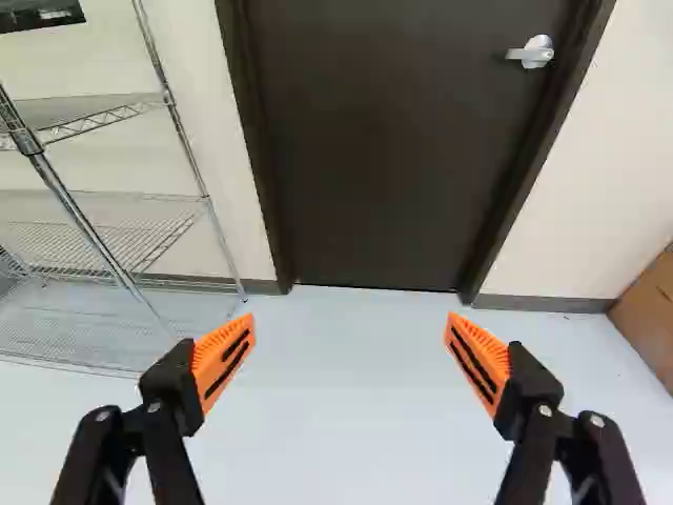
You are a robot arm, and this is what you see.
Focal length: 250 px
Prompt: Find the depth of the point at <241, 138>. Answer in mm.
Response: 867 mm.

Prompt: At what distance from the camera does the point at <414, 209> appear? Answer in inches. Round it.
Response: 41 in.

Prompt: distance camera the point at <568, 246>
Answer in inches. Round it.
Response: 41 in.

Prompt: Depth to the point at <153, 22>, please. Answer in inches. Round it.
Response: 27 in.

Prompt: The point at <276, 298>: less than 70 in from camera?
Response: Yes.

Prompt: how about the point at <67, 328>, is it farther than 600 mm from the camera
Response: Yes.

